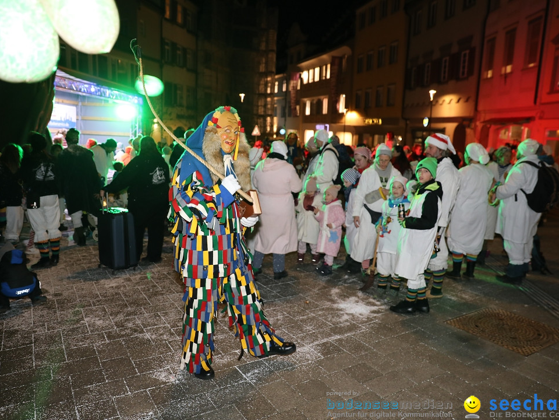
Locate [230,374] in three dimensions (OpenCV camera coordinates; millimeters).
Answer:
(-456, 1521, 3811)

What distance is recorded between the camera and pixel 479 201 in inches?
259

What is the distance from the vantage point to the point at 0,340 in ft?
14.2

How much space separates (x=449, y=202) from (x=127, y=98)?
38.5 ft

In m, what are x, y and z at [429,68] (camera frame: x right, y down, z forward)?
(8.72, -8.21, 23.73)

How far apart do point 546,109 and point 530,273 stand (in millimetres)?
11736

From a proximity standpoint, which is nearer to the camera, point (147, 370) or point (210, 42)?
point (147, 370)

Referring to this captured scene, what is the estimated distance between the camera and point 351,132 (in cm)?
3499

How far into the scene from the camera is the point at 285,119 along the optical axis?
1967 inches

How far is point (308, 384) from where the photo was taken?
365 centimetres

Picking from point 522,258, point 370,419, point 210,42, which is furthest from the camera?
point 210,42

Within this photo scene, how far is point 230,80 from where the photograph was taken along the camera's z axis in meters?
46.0

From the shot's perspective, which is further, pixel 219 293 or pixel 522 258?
pixel 522 258

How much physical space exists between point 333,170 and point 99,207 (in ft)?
14.1

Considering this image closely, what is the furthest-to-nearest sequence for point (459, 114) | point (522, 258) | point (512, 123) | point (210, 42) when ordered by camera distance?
point (210, 42), point (459, 114), point (512, 123), point (522, 258)

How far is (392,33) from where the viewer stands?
2778 centimetres

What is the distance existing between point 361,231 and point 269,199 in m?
1.50

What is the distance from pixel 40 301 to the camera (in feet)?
17.5

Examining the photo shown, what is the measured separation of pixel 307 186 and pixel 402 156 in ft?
7.21

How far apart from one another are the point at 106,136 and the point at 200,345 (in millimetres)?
12704

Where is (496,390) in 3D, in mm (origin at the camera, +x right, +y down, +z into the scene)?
(1935, 1603, 3622)

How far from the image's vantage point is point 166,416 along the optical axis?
10.5ft

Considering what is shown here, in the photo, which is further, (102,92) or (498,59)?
(498,59)
